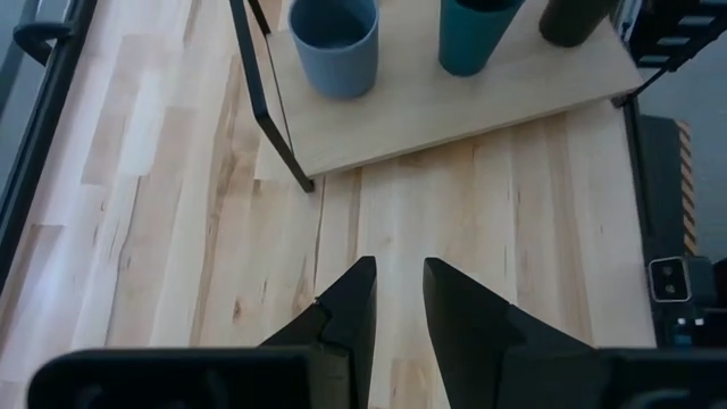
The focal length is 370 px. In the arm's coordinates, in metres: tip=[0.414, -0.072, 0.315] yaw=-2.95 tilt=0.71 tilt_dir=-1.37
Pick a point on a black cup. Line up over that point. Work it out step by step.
Black cup: at (577, 17)
Going straight down, the gripper lands at: (380, 326)
Error right in the picture: about 0.216 m
Error up in the picture: about 0.310 m
Picture right, in the arm's axes = (cos(yaw), sin(yaw)) = (cos(-2.95), sin(-2.95)) = (-0.982, -0.190)
Picture up, in the arm's axes = (-sin(yaw), cos(yaw)) = (0.190, -0.982)
Move = error right * picture right + error up * picture up = 0.216 * (-0.982, -0.190) + 0.310 * (0.190, -0.982) = (-0.153, -0.345) m
New position = tip + move = (0.414, -0.072) + (-0.153, -0.345) = (0.261, -0.417) m
Distance to move = sqrt((-0.153)^2 + (-0.345)^2) = 0.377 m
Lined up to begin with (within 0.02 m)? 0.377 >= 0.02, so no
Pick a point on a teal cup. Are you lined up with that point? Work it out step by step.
Teal cup: at (477, 33)
Going straight down, the gripper lands at: (380, 326)
Error right in the picture: about 0.095 m
Error up in the picture: about 0.260 m
Picture right, in the arm's axes = (cos(yaw), sin(yaw)) = (cos(-2.95), sin(-2.95)) = (-0.982, -0.190)
Picture up, in the arm's axes = (-sin(yaw), cos(yaw)) = (0.190, -0.982)
Move = error right * picture right + error up * picture up = 0.095 * (-0.982, -0.190) + 0.260 * (0.190, -0.982) = (-0.044, -0.273) m
New position = tip + move = (0.414, -0.072) + (-0.044, -0.273) = (0.370, -0.345) m
Distance to move = sqrt((-0.044)^2 + (-0.273)^2) = 0.277 m
Lined up (within 0.02 m)? 0.277 >= 0.02, so no
